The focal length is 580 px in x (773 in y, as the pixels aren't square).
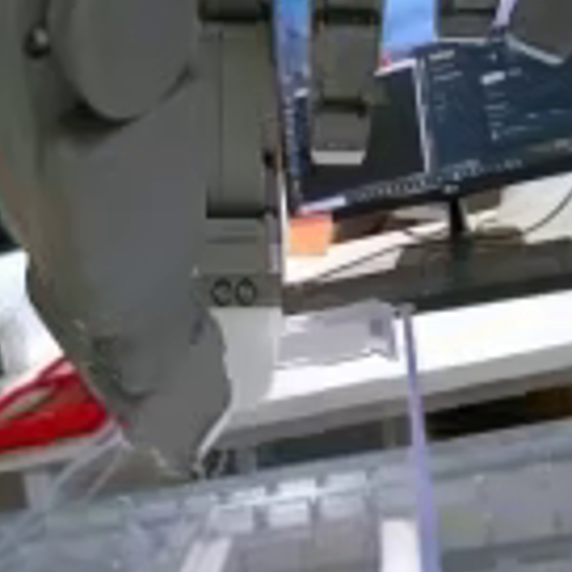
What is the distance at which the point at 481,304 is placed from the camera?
675 mm

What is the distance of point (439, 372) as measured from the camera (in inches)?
21.34

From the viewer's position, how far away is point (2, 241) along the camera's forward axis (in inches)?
38.36

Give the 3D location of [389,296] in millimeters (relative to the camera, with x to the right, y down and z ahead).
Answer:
(134, 10, 743)

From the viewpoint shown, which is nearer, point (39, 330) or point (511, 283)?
point (511, 283)

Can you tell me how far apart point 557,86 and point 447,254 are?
9.74 inches

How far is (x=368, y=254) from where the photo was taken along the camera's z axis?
1.06m

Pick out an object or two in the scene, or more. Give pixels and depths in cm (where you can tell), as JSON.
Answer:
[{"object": "clear container", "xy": [418, 511]}, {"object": "monitor", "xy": [464, 111], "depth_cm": 85.9}]

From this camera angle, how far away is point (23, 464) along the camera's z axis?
615 mm

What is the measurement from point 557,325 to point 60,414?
0.50 metres

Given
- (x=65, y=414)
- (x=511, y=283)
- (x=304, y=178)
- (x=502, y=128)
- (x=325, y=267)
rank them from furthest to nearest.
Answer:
(x=325, y=267), (x=304, y=178), (x=502, y=128), (x=511, y=283), (x=65, y=414)

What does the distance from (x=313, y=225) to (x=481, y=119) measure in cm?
28.9

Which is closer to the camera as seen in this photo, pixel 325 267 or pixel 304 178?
pixel 304 178

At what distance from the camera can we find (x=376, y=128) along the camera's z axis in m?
0.91

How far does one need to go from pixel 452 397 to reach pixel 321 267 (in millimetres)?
547

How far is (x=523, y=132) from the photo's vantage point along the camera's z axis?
2.729 feet

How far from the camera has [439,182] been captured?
876mm

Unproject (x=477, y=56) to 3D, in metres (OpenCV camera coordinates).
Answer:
(0.293, -0.264, 0.848)
